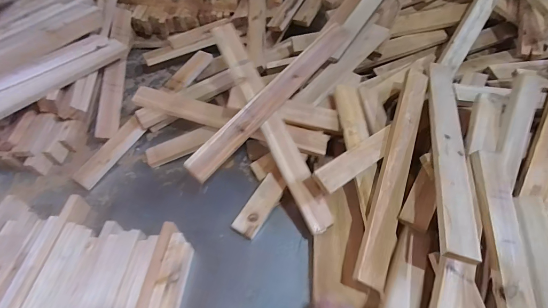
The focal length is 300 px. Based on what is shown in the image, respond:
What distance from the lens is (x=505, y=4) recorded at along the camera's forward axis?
2.799 feet

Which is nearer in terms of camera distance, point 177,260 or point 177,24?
point 177,260

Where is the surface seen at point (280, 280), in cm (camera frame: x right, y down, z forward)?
(1.3, 24.2, 57.9)

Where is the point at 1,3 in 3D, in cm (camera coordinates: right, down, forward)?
(-66.0, -36.5, 73.1)

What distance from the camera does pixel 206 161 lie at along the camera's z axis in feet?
1.886

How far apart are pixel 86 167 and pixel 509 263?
0.852 meters

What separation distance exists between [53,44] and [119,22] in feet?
0.811

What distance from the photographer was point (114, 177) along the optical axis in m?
0.718

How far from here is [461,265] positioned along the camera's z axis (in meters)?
0.480

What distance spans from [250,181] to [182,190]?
15.7 cm

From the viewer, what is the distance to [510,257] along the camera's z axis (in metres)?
0.485

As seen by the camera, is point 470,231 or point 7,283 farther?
point 7,283

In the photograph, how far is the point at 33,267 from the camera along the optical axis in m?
0.539

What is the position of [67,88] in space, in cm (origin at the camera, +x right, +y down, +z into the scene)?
(-50.4, -16.1, 73.7)

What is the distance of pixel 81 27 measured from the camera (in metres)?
0.797

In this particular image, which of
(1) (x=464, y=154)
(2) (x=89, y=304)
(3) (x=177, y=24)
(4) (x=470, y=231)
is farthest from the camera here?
(3) (x=177, y=24)

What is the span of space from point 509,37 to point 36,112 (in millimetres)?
1302

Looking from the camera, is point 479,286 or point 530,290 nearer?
point 530,290

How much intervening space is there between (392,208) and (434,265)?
11.3cm

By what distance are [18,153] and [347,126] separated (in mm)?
741

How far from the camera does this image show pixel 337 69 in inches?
29.91

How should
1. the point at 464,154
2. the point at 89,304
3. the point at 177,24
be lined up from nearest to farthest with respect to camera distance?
the point at 89,304 < the point at 464,154 < the point at 177,24

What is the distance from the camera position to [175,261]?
543 mm
